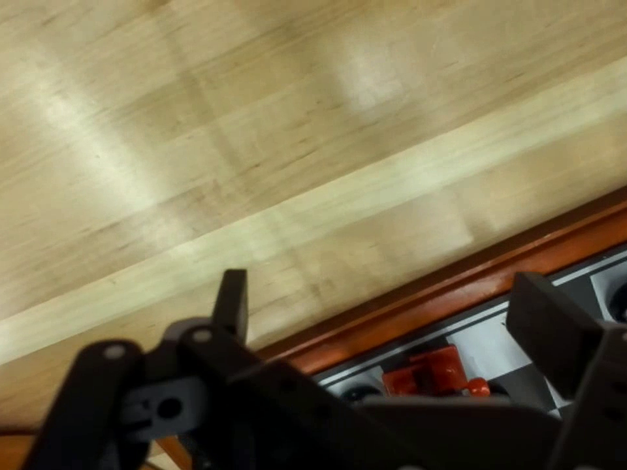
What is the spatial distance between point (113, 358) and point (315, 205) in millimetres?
173

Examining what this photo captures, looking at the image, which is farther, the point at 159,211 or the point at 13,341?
the point at 13,341

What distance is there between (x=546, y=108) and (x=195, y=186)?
18.4cm

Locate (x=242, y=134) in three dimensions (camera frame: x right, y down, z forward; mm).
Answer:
(-37, -52, 245)

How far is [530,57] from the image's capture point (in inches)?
9.34

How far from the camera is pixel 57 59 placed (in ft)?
0.74

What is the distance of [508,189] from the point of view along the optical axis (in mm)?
262

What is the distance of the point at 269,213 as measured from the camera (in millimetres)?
263

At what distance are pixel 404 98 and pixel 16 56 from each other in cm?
19.0

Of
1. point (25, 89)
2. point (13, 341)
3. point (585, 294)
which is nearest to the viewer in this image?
point (25, 89)

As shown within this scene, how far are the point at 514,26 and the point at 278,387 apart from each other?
21.7cm

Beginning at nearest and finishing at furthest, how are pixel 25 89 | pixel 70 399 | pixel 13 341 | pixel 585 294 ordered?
pixel 70 399 < pixel 25 89 < pixel 585 294 < pixel 13 341

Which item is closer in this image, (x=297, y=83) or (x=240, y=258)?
(x=297, y=83)

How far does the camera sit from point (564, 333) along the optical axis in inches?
5.19

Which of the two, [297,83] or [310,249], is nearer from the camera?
[297,83]

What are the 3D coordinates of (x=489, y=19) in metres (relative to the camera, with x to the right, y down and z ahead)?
(0.083, -0.102, 0.230)

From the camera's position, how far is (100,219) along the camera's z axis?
0.26 meters

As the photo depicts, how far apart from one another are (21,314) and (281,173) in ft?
0.59

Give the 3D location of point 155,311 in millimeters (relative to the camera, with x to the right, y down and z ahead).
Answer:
(-96, 46, 285)

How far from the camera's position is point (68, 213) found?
0.26m

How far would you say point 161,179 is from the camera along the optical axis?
253mm

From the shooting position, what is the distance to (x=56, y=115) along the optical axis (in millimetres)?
237

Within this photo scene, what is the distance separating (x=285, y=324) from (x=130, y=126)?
143mm
